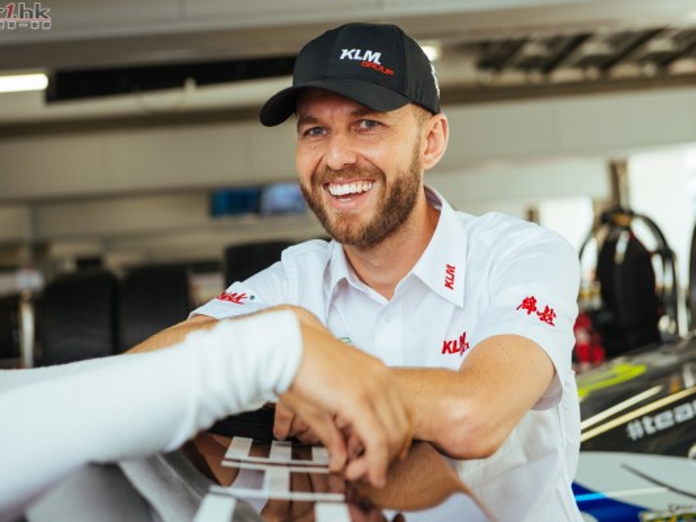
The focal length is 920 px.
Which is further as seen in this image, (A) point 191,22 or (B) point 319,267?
(A) point 191,22

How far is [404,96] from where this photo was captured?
1508mm

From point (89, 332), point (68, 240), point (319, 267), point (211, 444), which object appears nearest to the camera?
point (211, 444)

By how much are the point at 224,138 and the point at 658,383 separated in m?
7.61

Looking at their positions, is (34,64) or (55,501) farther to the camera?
(34,64)

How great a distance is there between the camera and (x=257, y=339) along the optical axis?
2.26 ft

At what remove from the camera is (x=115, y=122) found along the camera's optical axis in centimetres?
971

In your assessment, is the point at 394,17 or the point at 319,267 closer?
the point at 319,267

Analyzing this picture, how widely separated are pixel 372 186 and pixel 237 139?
26.9 ft

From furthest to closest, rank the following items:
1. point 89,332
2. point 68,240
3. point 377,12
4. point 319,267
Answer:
1. point 68,240
2. point 377,12
3. point 89,332
4. point 319,267

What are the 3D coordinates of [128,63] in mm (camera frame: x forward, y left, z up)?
(5953, 1416, 1277)

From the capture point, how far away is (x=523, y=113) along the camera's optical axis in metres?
9.79

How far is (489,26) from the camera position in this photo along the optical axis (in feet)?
18.9

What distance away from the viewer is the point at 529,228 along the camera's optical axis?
1551 millimetres

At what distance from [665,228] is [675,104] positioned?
585 cm

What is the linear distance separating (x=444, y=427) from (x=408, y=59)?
26.4 inches

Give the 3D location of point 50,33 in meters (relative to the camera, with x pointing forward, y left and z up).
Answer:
(5.44, 1.76, 1.35)

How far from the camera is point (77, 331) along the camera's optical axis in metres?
4.23

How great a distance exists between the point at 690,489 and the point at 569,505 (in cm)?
85

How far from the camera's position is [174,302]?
14.0ft

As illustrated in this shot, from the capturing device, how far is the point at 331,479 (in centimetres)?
82

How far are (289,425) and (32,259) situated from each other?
41.2 ft

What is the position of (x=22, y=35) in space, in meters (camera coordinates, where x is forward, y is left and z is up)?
(5.46, 1.93, 1.33)
